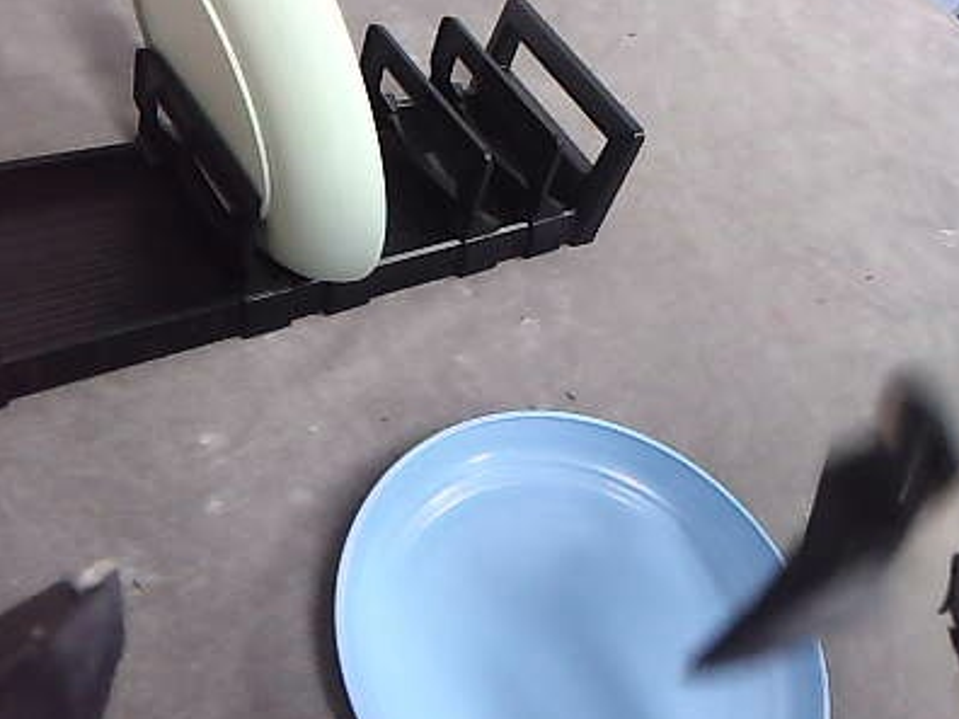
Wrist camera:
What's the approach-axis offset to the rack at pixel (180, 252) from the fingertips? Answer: ~376 mm.
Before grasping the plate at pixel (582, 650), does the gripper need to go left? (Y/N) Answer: N.
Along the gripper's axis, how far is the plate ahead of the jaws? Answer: ~257 mm.
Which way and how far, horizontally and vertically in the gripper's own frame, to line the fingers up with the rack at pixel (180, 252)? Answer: 165 mm to the left, 74 mm down.
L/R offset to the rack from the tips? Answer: 165 mm to the left.
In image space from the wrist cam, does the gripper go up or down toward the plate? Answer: Down.
